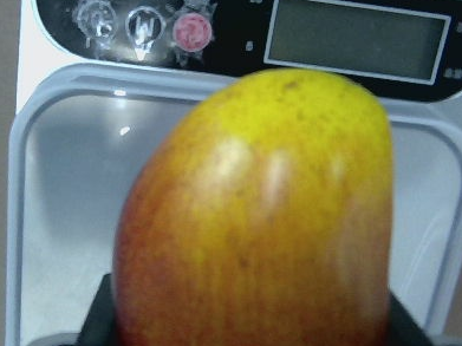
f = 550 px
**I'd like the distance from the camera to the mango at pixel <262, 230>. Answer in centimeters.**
11.1 cm

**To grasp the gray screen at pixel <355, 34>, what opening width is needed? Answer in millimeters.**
21 mm

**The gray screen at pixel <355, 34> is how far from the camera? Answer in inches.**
6.9 in

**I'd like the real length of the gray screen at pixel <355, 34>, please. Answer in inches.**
2.2 in

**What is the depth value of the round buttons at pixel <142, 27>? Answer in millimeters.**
172 mm

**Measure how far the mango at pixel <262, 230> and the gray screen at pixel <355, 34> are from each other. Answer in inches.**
3.5 in

